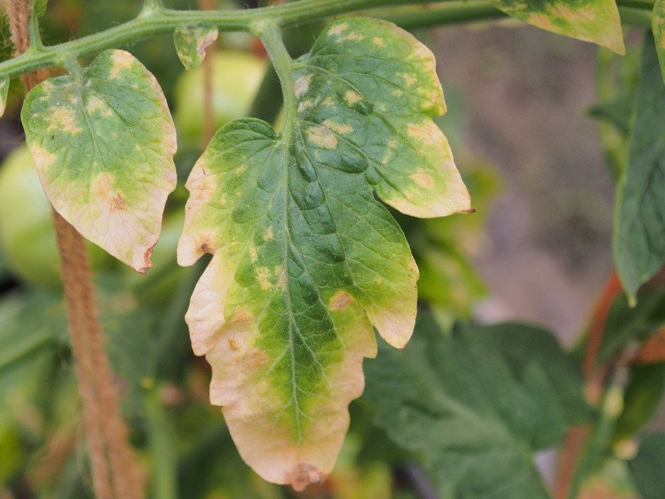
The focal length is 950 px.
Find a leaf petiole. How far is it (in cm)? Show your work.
Pixel: (280, 68)
Opposite edges: (268, 21), (289, 139)
Size in the image = sqrt((289 - 268)**2 + (139 - 21)**2) = 120 px
Real size ~ 2.1 cm
Depth = focal length * real size / size in the image = 950 * 2.1 / 120 = 16.6 cm
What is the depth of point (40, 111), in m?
0.16
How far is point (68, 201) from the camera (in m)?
0.15
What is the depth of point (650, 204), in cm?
18.1
